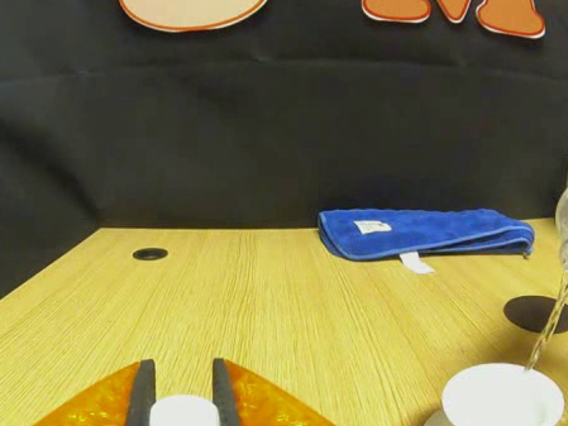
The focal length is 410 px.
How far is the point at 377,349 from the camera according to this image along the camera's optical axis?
37.5cm

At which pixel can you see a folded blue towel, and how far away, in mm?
[423,234], 649 mm

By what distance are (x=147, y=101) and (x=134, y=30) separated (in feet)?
0.482

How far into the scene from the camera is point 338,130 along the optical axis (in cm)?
68.9

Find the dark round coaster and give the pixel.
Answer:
[539, 316]

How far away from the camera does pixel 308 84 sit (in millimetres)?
656

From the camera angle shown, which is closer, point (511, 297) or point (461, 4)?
point (511, 297)

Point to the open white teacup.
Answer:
[499,402]

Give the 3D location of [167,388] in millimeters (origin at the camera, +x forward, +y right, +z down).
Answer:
(292, -86, 164)

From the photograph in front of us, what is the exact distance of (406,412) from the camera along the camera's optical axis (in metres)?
0.273

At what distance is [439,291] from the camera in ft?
1.641

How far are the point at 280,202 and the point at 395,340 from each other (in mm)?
404

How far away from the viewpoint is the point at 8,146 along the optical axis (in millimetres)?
591

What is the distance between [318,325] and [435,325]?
5.25 inches

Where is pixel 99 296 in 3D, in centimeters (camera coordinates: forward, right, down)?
(45.5, -22.4, 12.2)

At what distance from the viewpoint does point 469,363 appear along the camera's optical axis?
335 millimetres

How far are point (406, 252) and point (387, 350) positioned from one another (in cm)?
27.9

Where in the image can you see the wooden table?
(280, 316)

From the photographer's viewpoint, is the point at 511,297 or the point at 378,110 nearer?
the point at 511,297

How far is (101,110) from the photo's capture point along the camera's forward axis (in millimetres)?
632
